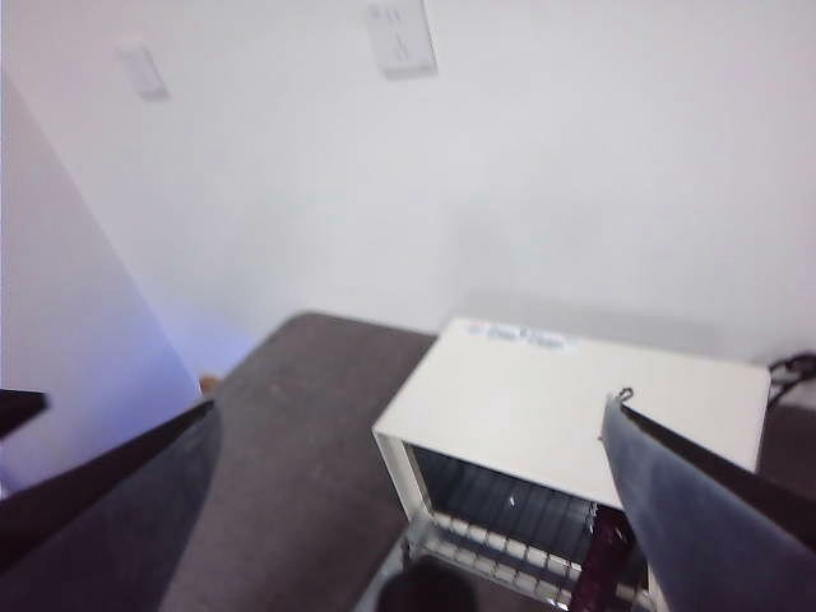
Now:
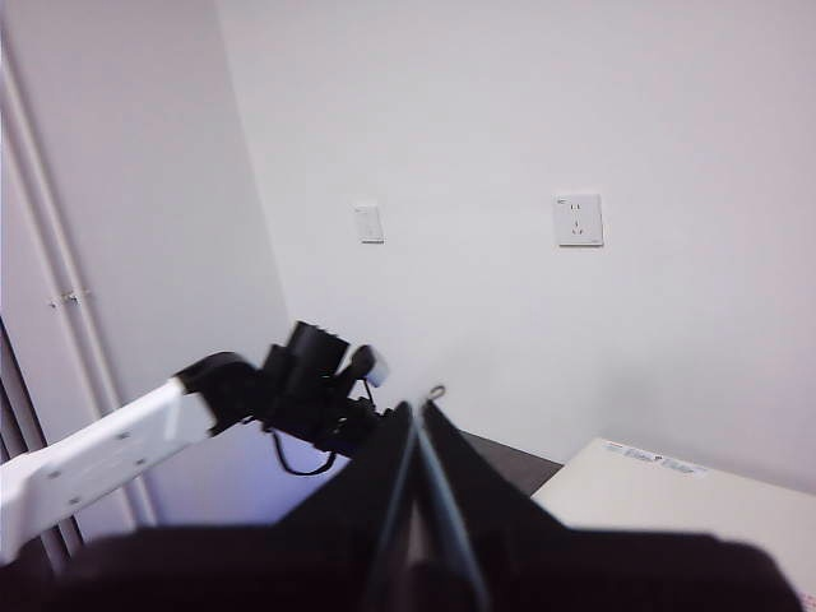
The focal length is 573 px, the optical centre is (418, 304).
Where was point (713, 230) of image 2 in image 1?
[569, 36]
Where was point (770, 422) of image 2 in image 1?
[641, 265]
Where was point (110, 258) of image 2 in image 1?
out of view
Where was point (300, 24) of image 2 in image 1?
out of view
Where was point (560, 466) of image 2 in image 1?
[427, 336]
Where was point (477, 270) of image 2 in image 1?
[292, 122]
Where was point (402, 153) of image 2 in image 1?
out of view
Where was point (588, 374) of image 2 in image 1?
[443, 235]
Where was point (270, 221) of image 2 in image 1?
[18, 81]
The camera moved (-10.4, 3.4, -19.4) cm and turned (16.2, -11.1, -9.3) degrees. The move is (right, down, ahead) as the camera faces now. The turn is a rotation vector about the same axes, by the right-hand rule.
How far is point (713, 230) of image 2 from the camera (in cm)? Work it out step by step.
Match in image 1: (569, 36)
Lens distortion: small
With the camera's turn undone = (569, 36) rotated by (-16.2, 11.1, 9.3) degrees = (707, 238)
Parallax in y = 238 - 230 = 8 px, too small to triangulate
Depth by eye ~ 81.5 cm
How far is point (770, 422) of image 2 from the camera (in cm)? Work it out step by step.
Match in image 1: (641, 265)
Lens distortion: small
With the camera's turn undone = (641, 265) rotated by (-16.2, 11.1, 9.3) degrees = (781, 486)
Parallax in y = 486 - 422 = 64 px
Pixels from centre = 486 - 304 = 182 px
Depth = (focal length * move down - pixels from centre * move ahead) / parallax = (573 * 3.4 - 182 * (-19.4)) / 64 = (1948.2 - (-3530.8)) / 64 = 5479 / 64 = 85.6 cm
